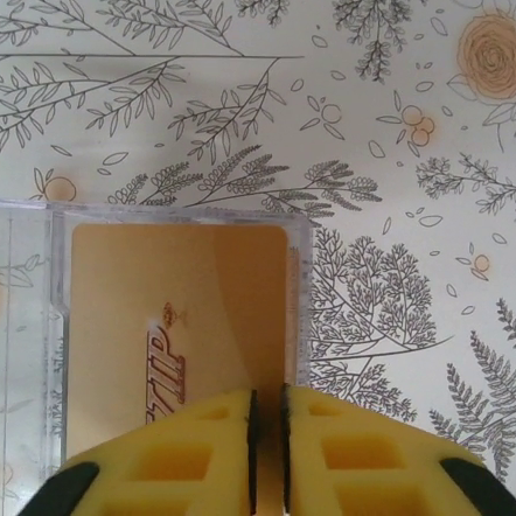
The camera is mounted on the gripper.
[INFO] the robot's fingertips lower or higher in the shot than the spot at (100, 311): lower
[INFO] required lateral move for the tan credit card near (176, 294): left
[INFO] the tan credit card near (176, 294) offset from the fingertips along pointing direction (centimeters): 1.2
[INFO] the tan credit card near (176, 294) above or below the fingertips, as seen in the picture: above
